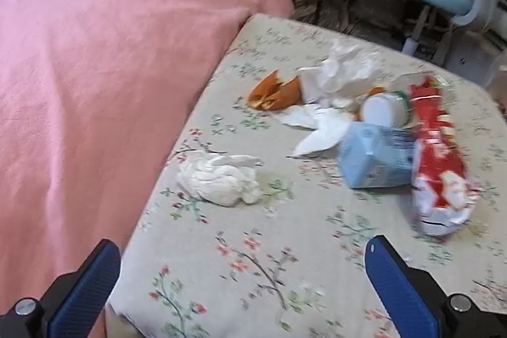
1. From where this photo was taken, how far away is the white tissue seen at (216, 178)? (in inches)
about 8.7 inches
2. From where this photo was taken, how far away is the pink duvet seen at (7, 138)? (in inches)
about 7.0 inches
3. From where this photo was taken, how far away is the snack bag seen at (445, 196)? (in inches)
about 7.9 inches
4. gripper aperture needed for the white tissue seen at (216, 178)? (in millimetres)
about 37 millimetres
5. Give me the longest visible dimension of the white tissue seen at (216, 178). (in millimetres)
about 62 millimetres
